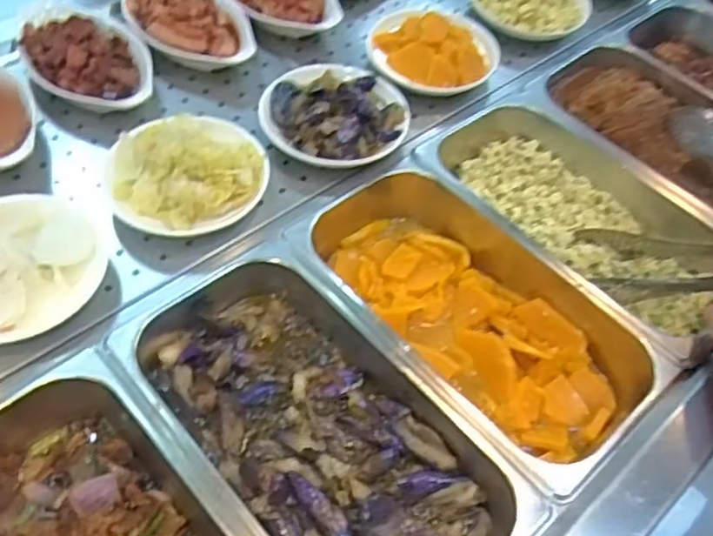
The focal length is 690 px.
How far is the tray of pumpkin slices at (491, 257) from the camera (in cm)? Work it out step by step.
Endpoints: (337, 197), (620, 440)
Real size ≈ 33.3 cm
Apparent size = √((620 − 337)² + (440 − 197)²) = 373 px
Distance from the camera = focal length × real size ÷ apparent size = 690 × 33.3 ÷ 373 = 61.6 cm
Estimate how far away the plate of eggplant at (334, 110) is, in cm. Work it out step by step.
Endpoints: (257, 114), (410, 114)
Real size ≈ 15.4 cm
Apparent size = 410 − 257 = 153 px
Distance from the camera = focal length × real size ÷ apparent size = 690 × 15.4 ÷ 153 = 69.5 cm
